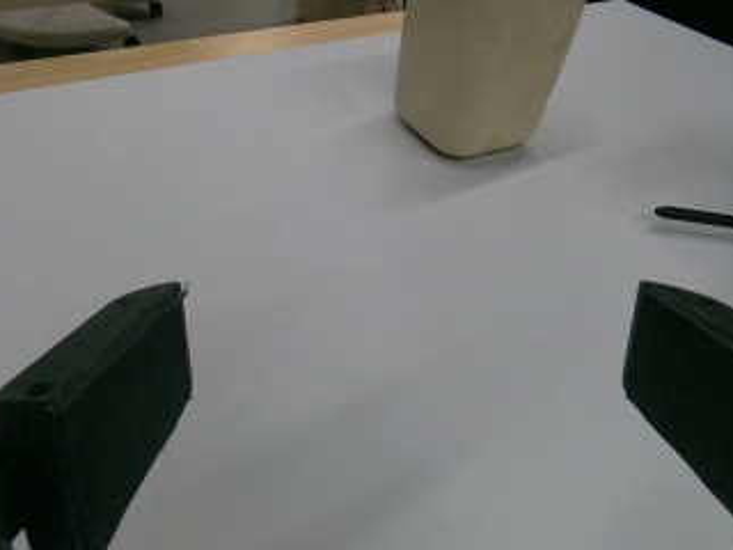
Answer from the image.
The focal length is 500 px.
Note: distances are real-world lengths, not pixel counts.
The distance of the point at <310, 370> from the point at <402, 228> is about 4in.
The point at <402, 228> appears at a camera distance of 11in.
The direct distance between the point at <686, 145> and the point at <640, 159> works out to 2in.
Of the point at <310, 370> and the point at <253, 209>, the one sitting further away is the point at <253, 209>.
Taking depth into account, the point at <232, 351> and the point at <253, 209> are 4in apart.
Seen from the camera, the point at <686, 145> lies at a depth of 14in.
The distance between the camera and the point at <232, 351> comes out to 8in.
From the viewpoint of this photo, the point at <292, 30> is 19in away.
